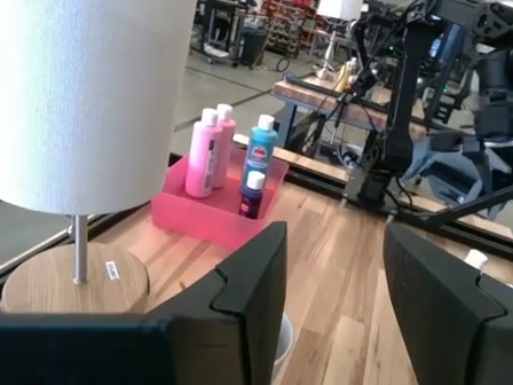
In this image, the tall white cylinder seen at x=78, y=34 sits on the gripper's left.
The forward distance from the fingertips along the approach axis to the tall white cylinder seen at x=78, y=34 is 16.8 cm.
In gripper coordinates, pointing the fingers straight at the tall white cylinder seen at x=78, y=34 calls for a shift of 16.1 cm left and 6.4 cm up.
